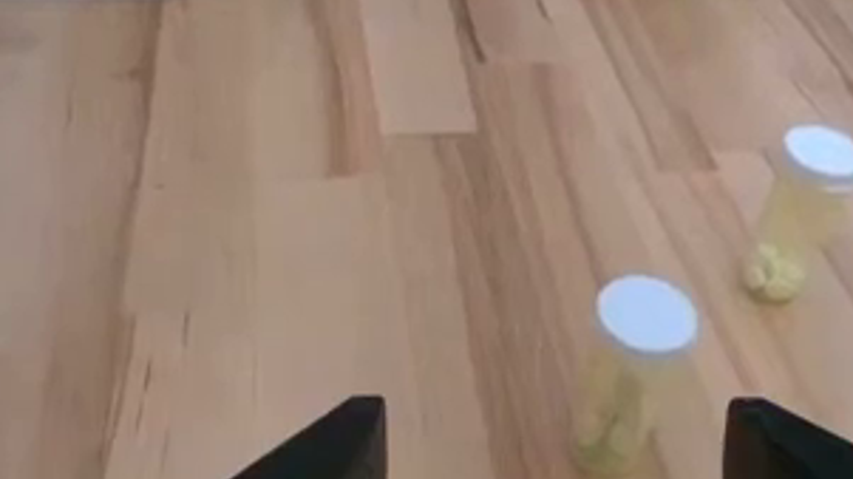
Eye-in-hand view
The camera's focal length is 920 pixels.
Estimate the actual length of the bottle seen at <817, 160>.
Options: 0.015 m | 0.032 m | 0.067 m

0.067 m

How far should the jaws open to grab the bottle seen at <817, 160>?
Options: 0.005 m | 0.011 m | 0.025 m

0.025 m

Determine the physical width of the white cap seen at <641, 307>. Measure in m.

0.025 m

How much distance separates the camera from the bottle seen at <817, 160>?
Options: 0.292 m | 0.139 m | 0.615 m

0.292 m

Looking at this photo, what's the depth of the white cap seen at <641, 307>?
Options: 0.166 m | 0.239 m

0.239 m

